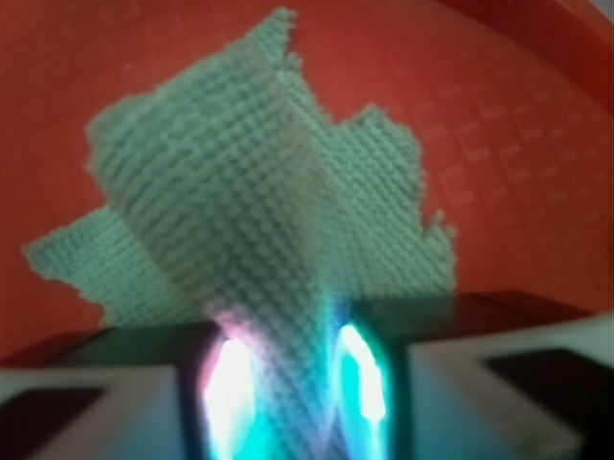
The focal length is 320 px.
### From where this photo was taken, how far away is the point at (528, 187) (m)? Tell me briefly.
From the lens, the point at (528, 187) is about 0.083 m away.

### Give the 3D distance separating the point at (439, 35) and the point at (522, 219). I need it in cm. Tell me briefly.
The estimated distance from the point at (522, 219) to the point at (439, 35) is 5.2 cm.

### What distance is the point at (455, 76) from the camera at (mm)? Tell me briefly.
The camera sees the point at (455, 76) at a depth of 81 mm.

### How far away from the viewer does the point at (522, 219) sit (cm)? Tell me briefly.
The camera is separated from the point at (522, 219) by 8.2 cm.

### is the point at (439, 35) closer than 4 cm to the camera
Nope

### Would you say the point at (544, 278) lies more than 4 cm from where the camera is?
Yep

